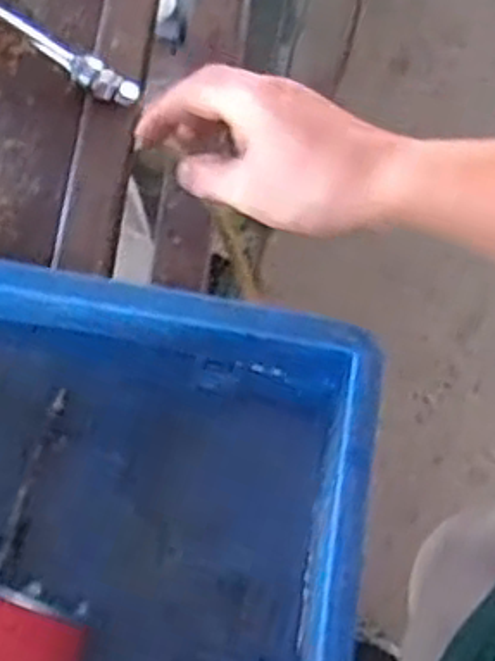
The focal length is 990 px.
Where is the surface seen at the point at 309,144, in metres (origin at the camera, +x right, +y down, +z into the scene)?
(0.031, -0.094, 0.495)

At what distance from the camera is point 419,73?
5.071 ft

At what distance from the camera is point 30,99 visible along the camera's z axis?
68.3cm

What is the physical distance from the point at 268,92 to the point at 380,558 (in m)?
0.940

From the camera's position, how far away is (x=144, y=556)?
0.552 meters

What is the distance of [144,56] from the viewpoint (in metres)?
0.690

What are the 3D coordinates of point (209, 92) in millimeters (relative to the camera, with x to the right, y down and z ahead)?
(-20, -129, 529)

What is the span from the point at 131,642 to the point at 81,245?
0.810ft

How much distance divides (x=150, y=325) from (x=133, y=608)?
152mm

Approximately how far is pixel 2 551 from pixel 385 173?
0.282 meters

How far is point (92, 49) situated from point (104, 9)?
3.3 centimetres

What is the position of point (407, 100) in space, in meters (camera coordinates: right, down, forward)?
(0.256, -0.366, 1.568)

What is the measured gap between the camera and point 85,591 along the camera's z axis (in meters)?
0.545

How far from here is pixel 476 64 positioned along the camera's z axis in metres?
1.554

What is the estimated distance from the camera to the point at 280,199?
0.505 metres

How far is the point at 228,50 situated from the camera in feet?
2.377

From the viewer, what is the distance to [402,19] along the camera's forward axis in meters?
1.537

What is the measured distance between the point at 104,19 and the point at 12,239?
17.9cm
